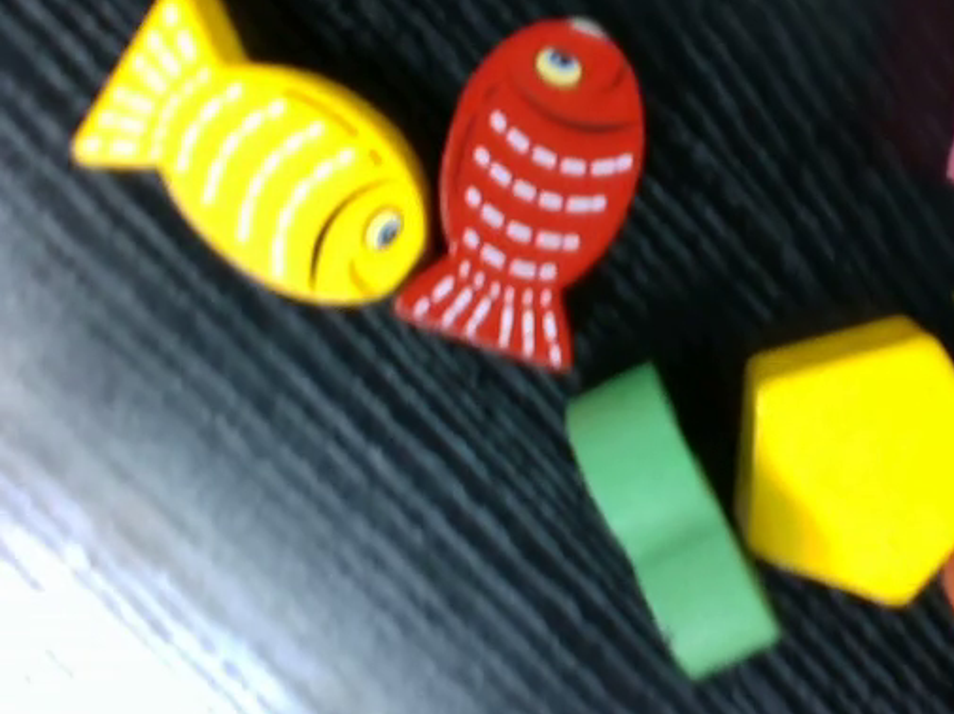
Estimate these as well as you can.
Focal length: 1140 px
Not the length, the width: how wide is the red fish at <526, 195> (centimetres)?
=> 2.3
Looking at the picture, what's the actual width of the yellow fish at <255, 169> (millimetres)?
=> 24
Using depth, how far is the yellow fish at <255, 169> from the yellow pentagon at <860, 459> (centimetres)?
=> 8.2
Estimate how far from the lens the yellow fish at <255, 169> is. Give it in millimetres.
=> 135
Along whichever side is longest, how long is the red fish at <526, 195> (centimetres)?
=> 4.1
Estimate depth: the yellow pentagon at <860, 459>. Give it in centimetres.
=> 14.3
